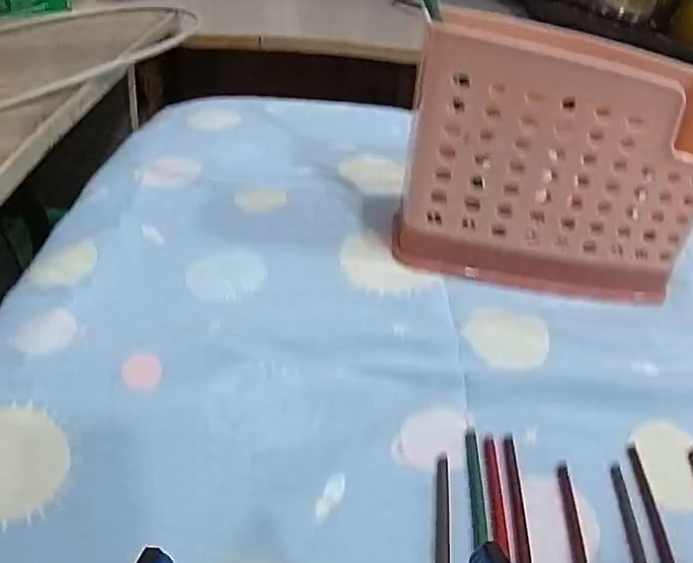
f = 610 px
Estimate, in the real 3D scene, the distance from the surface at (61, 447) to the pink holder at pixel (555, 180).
Approx. 11 in
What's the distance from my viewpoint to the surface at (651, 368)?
Approx. 12 in
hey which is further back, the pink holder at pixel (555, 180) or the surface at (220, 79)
The surface at (220, 79)
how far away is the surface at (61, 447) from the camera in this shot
Approx. 9 in
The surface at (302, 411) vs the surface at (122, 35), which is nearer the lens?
The surface at (302, 411)
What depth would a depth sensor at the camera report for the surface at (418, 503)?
Approx. 9 in
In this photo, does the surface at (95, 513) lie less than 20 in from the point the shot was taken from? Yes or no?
Yes
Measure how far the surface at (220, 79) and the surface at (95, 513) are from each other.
Approx. 22 in
